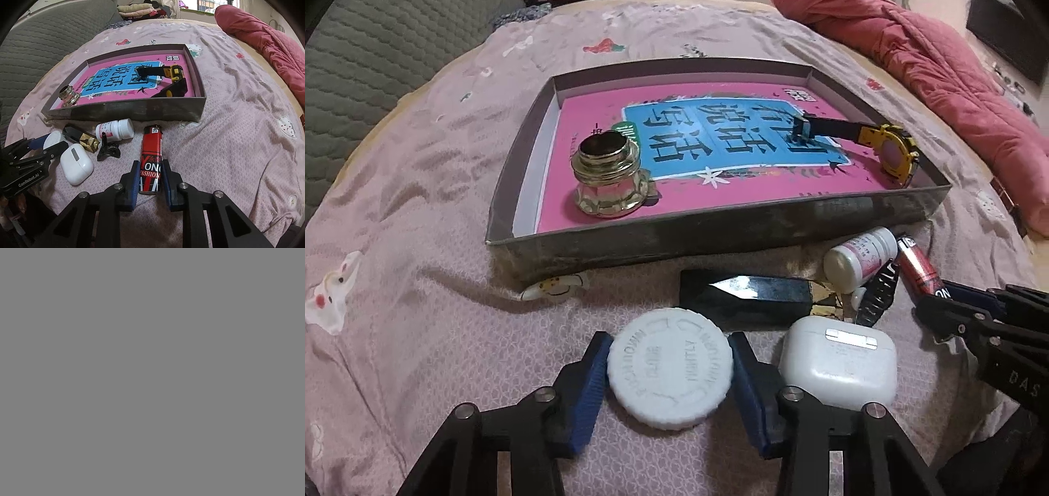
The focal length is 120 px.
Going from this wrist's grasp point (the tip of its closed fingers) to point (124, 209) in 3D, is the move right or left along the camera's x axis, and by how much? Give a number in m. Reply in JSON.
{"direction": "left", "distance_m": 0.018}

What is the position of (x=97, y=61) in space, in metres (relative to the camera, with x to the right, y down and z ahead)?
(-0.165, -0.223, 0.284)

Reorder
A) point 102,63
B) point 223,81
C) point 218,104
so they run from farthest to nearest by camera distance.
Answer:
1. point 102,63
2. point 223,81
3. point 218,104

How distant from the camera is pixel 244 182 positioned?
9.3cm

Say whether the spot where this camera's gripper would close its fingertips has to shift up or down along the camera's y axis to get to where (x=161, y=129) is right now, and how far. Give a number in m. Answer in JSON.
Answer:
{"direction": "up", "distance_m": 0.042}

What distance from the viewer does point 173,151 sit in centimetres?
12.6

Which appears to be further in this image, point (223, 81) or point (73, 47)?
point (73, 47)

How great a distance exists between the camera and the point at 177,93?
5.34 inches

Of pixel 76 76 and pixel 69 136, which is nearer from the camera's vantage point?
pixel 69 136

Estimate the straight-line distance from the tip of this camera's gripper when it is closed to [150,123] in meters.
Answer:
0.054

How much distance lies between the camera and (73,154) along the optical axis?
12.5cm

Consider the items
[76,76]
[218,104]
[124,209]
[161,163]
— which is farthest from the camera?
[76,76]

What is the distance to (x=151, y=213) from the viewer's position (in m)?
0.091

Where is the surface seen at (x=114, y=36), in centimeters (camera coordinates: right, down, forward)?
(-21.7, -57.6, 48.9)

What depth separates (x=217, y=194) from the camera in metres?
0.062

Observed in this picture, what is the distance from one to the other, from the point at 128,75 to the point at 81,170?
0.626ft

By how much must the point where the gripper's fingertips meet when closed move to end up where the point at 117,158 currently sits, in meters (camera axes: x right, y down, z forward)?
(-0.043, -0.006, 0.008)

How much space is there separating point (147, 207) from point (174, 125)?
9.6cm

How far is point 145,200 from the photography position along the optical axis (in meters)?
0.100

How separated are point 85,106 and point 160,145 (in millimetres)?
110

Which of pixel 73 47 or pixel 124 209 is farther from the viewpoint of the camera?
pixel 73 47

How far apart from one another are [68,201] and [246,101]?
0.327m

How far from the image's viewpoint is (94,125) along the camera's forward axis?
0.542 feet

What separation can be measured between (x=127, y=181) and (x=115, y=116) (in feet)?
0.309

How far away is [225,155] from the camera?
0.109m

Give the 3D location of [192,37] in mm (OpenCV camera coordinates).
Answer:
(178, -419, 357)
